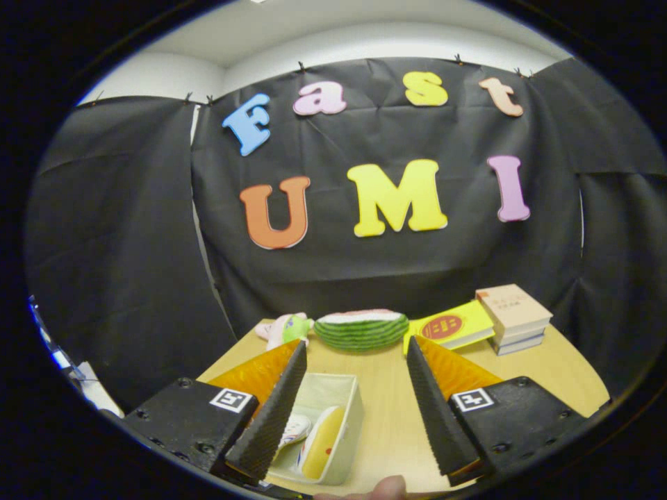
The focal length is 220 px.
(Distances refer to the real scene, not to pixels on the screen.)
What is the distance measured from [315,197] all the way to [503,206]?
755mm

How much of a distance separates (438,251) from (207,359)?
46.11 inches

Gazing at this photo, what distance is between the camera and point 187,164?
0.791 metres

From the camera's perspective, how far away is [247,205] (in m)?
0.871

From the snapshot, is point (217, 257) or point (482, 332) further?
point (217, 257)

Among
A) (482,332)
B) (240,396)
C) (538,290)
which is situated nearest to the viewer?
(240,396)

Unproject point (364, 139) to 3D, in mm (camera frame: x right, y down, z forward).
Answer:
(110, -501, 774)

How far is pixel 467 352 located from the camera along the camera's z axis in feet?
1.658

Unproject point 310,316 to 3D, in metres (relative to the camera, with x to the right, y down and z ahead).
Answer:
(-0.098, 0.313, 0.889)

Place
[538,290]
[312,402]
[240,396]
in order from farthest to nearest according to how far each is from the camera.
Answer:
[538,290], [312,402], [240,396]

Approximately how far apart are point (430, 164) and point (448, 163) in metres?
0.075

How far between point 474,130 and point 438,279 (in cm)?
73.7

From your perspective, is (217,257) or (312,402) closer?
(312,402)

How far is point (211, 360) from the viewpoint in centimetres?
82.9

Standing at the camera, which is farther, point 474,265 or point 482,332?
point 474,265

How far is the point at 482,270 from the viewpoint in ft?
2.477

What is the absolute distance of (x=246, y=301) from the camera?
0.945m

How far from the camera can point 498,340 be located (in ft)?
1.453

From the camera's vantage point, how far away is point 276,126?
0.819 m

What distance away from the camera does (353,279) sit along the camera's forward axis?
836 millimetres

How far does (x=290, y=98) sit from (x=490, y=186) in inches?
38.91

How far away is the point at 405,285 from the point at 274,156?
800 mm

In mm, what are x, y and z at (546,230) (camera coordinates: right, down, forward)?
(937, -108, 644)
